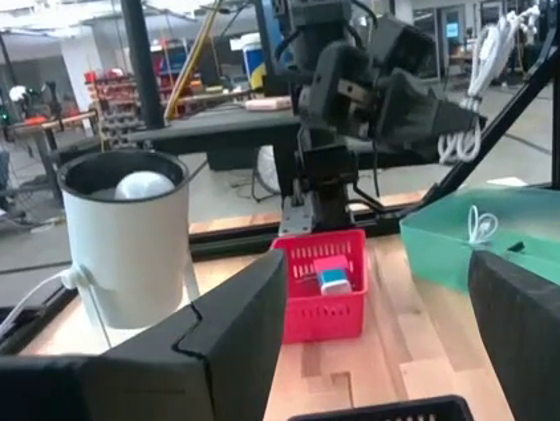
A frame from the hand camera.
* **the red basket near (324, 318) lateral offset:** Left 2.7 centimetres.
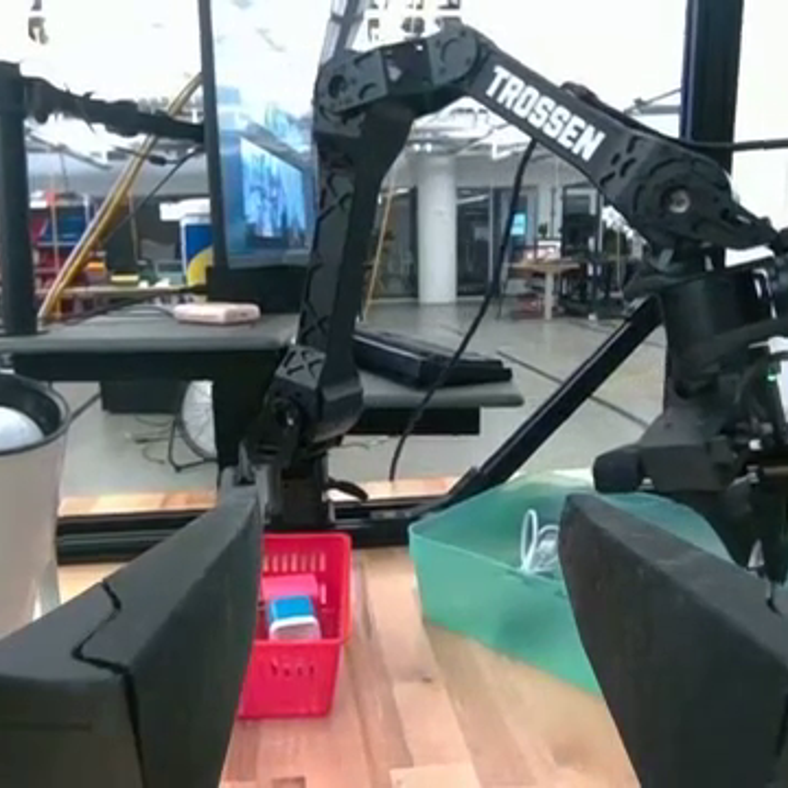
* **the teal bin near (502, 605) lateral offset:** Right 8.6 centimetres.
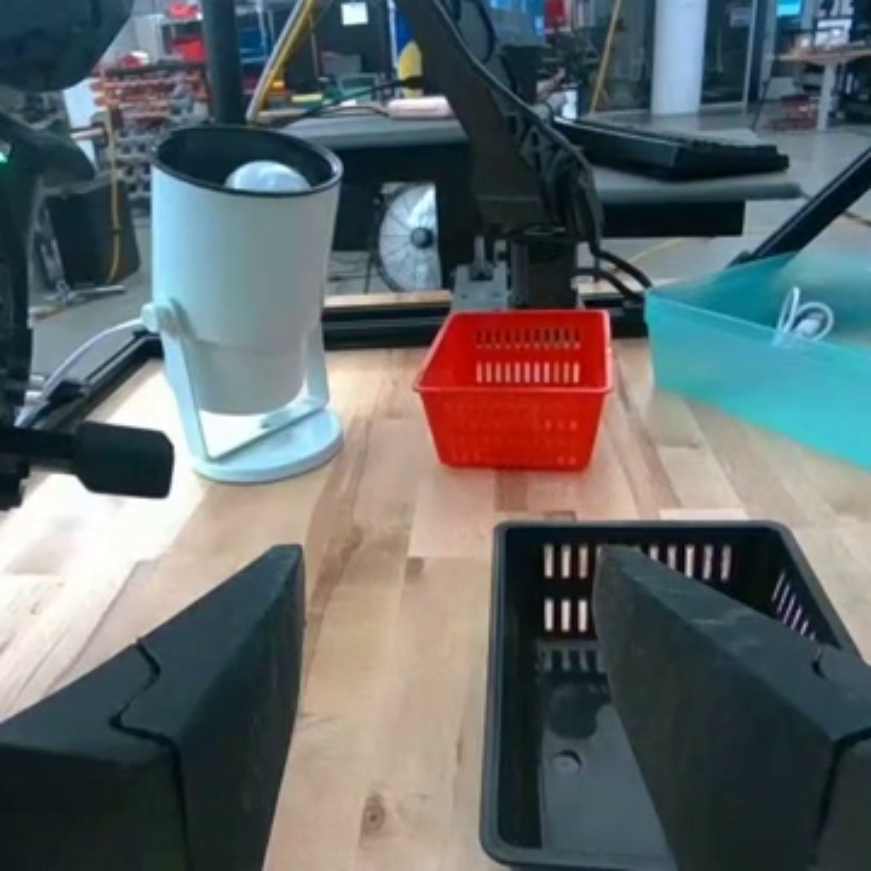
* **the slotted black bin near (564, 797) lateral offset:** Right 5.1 centimetres.
